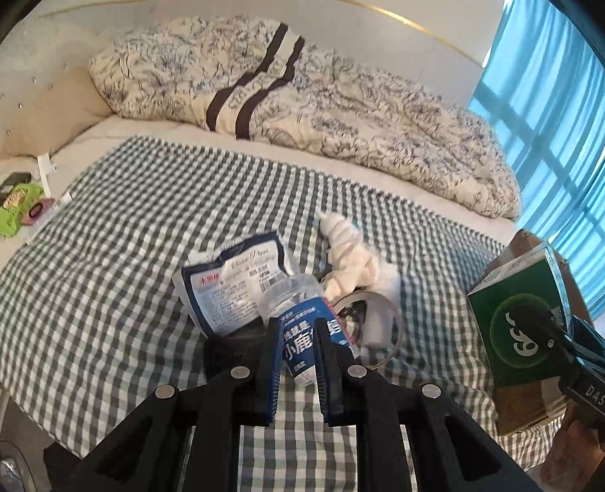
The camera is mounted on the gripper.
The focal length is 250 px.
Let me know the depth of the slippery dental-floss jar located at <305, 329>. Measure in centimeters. 18.3
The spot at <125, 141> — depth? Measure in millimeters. 410
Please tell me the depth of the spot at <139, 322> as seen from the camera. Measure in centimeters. 20.8
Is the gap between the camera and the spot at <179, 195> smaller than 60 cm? Yes.
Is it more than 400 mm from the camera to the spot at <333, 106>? Yes.
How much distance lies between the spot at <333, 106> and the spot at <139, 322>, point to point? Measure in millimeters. 755
